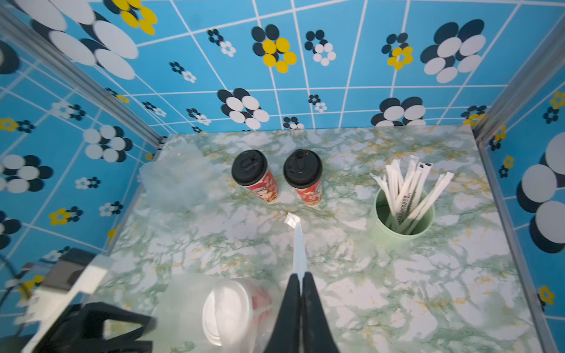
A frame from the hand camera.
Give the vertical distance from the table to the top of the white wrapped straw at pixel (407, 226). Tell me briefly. Its top is 220 mm up.
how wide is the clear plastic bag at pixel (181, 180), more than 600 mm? No.
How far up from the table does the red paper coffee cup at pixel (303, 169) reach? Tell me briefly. Its top is 181 mm up.
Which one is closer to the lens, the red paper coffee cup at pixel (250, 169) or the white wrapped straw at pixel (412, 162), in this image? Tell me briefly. The white wrapped straw, by the look of it.
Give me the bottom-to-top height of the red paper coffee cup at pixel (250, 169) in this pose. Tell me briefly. It's 180 mm tall.
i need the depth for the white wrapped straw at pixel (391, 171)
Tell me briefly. Approximately 360 mm.
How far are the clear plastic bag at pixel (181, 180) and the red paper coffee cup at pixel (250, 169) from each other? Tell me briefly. Around 386 mm, point to point.
